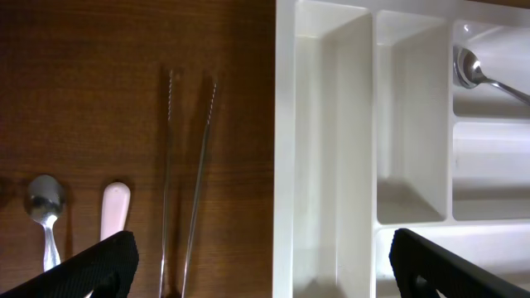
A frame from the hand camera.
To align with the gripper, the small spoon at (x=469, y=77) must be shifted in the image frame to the left.
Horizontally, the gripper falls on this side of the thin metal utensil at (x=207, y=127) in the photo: right
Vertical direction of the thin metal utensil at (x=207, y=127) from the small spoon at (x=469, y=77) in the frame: down
